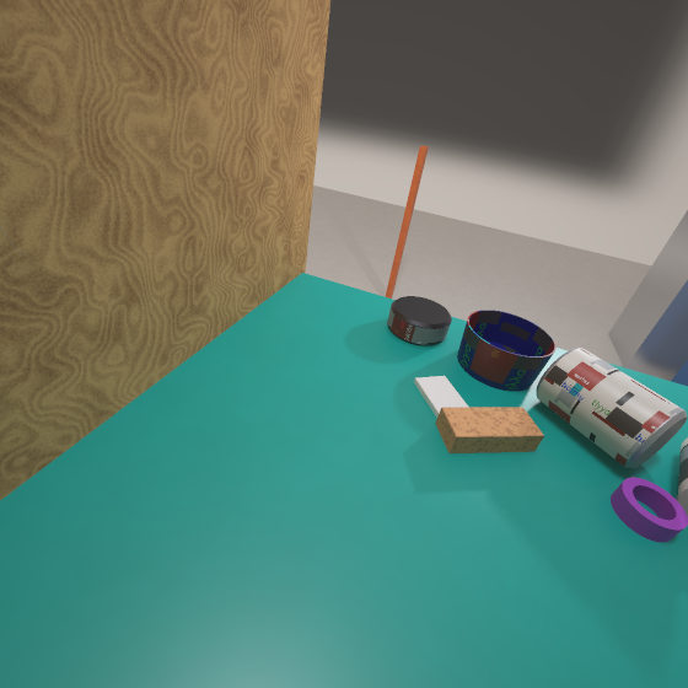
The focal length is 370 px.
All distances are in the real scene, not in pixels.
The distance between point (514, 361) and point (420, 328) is 11.9 centimetres.
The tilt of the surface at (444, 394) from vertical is 90°.
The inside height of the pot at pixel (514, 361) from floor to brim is 4.5 centimetres.
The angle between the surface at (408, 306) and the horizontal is 0°.
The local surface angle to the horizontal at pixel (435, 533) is 0°.
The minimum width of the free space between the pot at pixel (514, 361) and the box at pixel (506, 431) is 5.3 centimetres.
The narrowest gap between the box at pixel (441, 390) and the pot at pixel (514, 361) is 4.0 centimetres.
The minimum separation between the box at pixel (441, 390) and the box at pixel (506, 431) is 0.5 centimetres.
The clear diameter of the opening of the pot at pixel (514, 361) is 10.2 centimetres.
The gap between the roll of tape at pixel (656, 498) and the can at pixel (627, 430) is 1.4 centimetres.
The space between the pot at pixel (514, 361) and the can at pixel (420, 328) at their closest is 2.2 centimetres.
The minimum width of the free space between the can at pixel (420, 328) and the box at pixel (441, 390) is 6.6 centimetres.
